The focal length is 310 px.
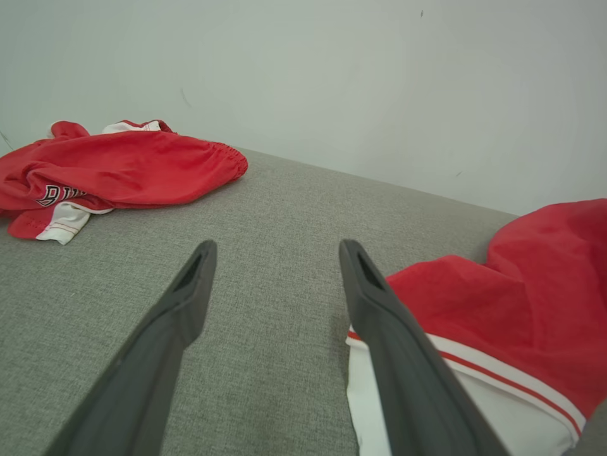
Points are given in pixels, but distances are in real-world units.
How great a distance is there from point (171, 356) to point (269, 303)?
14.1 cm

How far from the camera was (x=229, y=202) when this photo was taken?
0.974 ft

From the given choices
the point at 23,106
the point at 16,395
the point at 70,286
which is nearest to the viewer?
the point at 16,395

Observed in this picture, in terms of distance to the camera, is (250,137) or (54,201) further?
(250,137)

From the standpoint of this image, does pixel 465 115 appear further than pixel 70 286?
Yes

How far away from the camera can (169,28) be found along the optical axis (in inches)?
20.24

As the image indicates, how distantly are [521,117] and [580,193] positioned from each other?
209 millimetres

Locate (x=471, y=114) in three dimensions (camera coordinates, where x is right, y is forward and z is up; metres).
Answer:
(0.298, 0.569, 0.202)

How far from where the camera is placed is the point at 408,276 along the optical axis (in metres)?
0.201

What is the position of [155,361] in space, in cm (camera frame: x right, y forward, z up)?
(-3.2, 6.5, -2.9)

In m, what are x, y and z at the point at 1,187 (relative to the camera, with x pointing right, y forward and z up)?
(-0.225, 0.203, 0.030)

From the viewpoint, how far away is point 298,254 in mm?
256

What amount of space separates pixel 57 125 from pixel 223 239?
25.0 cm

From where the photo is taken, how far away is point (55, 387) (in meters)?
0.145

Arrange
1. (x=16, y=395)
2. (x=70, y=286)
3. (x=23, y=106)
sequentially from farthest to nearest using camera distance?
(x=23, y=106) → (x=70, y=286) → (x=16, y=395)

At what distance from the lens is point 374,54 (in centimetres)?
52.6

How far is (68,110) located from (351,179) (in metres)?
0.609

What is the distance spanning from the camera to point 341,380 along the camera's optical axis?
0.600ft

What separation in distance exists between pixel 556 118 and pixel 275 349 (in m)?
0.654

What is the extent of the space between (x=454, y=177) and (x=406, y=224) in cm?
35.8

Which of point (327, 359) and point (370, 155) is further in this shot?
point (370, 155)

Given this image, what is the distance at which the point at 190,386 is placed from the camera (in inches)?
6.33

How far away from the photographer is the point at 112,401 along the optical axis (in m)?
0.054
